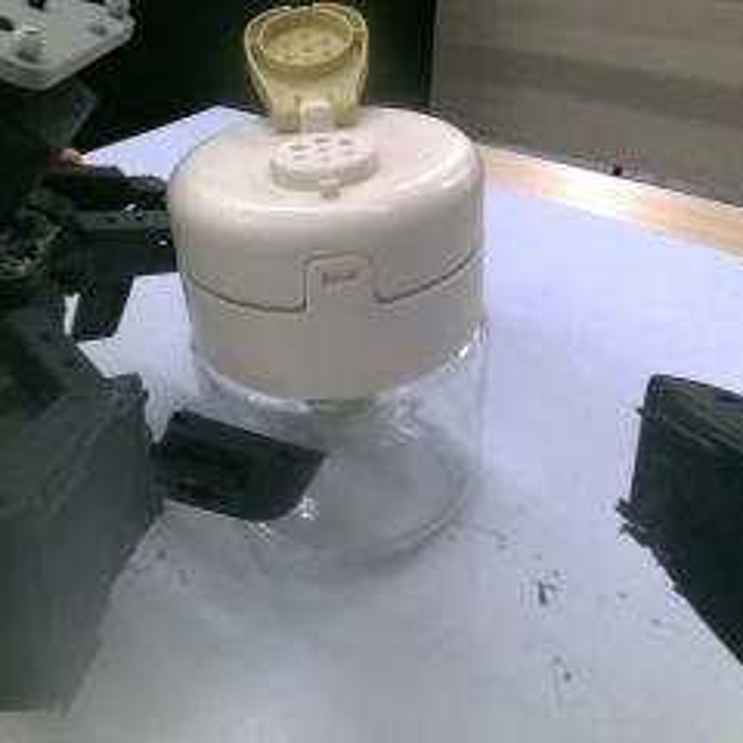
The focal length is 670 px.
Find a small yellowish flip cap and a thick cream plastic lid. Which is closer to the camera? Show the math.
Small yellowish flip cap: at (301, 54), depth ≈ 17.1 cm
Thick cream plastic lid: at (332, 246), depth ≈ 13.9 cm
Comparison: 13.9 < 17.1
Answer: thick cream plastic lid
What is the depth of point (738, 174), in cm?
127.7
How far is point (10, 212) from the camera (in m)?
0.152
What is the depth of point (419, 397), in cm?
16.6
